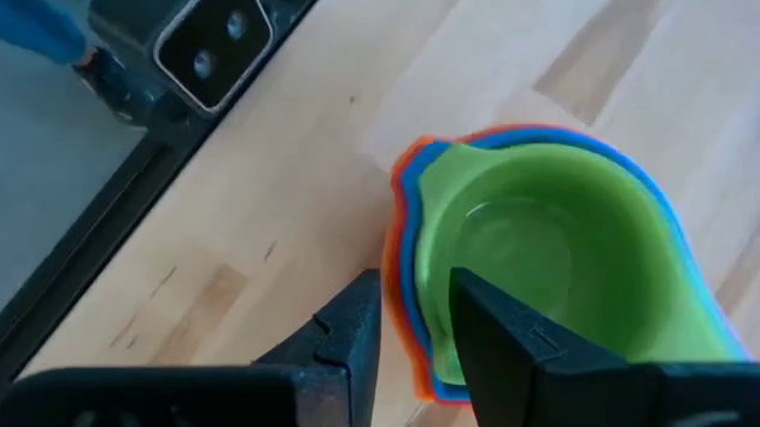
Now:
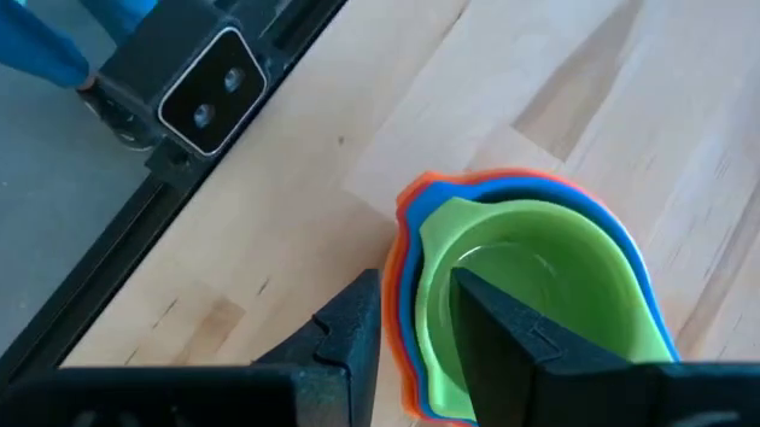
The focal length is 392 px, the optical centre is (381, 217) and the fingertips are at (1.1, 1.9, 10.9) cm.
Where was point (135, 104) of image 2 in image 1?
[128, 44]
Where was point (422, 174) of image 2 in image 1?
[421, 136]
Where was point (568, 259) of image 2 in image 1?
[588, 209]
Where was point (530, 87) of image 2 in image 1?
[552, 50]
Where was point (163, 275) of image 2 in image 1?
[161, 240]
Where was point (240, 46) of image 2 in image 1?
out of view
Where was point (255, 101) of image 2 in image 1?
[259, 55]
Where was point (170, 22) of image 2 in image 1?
out of view
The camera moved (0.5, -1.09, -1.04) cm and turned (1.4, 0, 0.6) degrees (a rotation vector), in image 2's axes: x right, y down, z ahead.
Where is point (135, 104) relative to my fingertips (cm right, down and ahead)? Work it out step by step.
Same point in image 1: (128, 44)
Lens distortion: small
With the camera's turn undone = (128, 44) rotated by (-1.4, 0, -0.6) degrees = (129, 58)
Disparity in y = 58 - 104 = -46 px
Pixels from centre = 58 - 217 = -159 px
Depth = (focal length * move down - pixels from centre * move ahead) / disparity = (392 * (-1.09) - (-159) * (-1.04)) / (-46) = (-427.28 - 165.36) / (-46) = -592.64 / (-46) = 12.9 cm
Right of the camera = (x - centre x) * depth / focal length = (135 - 381) * 12.9 / 392 = -8.1 cm
Down from the camera = (y - centre y) * depth / focal length = (104 - 217) * 12.9 / 392 = -3.7 cm
Offset = (right, down, depth) - fingertips = (-8.1, -3.7, 12.9) - (1.1, 1.9, 10.9) = (-9.2, -5.6, 2.0) cm
Would the fingertips close on that exact spot? no
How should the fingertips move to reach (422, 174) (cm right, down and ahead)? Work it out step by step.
Same point in image 1: (421, 136)
Lens distortion: small
With the camera's turn undone = (421, 136) rotated by (-1.4, 0, -0.6) degrees = (420, 146)
Disparity in y = 146 - 174 = -28 px
Pixels from centre = 146 - 217 = -71 px
Depth = (focal length * move down - pixels from centre * move ahead) / disparity = (392 * (-1.09) - (-71) * (-1.04)) / (-28) = (-427.28 - 73.84) / (-28) = -501.12 / (-28) = 17.9 cm
Right of the camera = (x - centre x) * depth / focal length = (422 - 381) * 17.9 / 392 = 1.9 cm
Down from the camera = (y - centre y) * depth / focal length = (174 - 217) * 17.9 / 392 = -2.0 cm
Offset = (right, down, depth) - fingertips = (1.9, -2.0, 17.9) - (1.1, 1.9, 10.9) = (0.8, -3.9, 7.0) cm
Would the fingertips close on that exact spot? no
